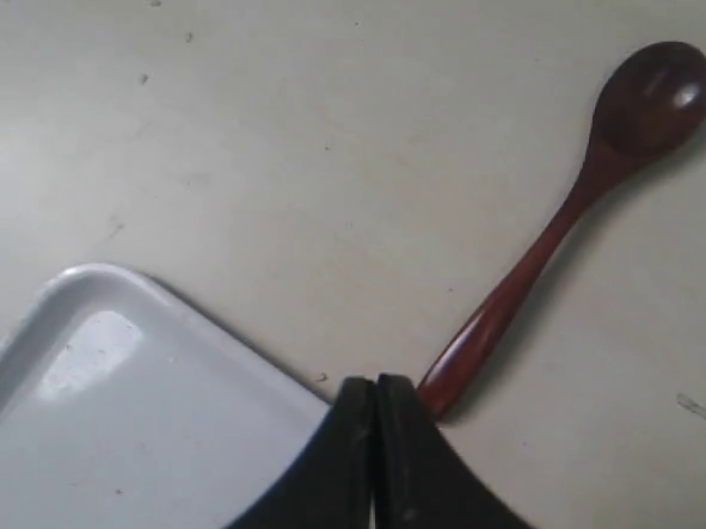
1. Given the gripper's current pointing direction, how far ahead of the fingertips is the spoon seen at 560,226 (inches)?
4.6 inches
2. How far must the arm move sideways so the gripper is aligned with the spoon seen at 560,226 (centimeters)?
right by 7.2 centimeters
